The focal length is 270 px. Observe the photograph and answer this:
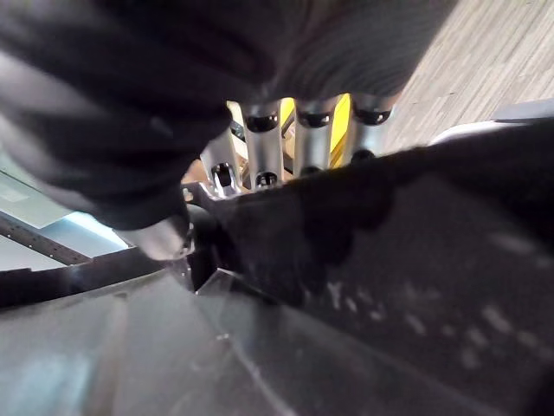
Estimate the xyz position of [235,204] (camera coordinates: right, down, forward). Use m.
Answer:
(-0.011, -0.007, 0.106)

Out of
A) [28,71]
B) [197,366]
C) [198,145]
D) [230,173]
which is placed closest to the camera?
[28,71]

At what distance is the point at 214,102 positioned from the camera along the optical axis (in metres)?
0.06

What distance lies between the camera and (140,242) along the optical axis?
0.09 metres

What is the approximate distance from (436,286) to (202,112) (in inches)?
2.43

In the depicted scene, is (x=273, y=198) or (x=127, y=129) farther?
(x=273, y=198)

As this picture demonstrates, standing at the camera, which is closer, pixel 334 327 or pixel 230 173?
pixel 334 327

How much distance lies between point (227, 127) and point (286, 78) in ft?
0.07

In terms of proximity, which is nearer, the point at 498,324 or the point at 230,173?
the point at 498,324

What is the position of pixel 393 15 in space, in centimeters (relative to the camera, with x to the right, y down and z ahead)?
(3.0, -4.8, 6.3)

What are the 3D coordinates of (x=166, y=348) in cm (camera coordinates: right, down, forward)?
(-3.6, 4.7, 10.1)

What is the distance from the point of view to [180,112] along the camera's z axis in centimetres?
5.8

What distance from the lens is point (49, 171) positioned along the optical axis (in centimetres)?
5.7

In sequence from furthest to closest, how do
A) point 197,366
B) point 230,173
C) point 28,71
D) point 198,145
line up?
point 230,173 → point 197,366 → point 198,145 → point 28,71

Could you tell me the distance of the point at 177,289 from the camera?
0.14m

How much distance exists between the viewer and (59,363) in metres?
0.10

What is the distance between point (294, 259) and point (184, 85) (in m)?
0.06

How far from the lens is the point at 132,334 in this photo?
117mm

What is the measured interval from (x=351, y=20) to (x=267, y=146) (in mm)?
66

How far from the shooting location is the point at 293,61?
2.65 inches

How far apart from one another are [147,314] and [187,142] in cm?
9.4

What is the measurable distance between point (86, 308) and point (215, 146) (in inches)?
4.64

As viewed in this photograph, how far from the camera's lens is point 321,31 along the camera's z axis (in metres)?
0.06
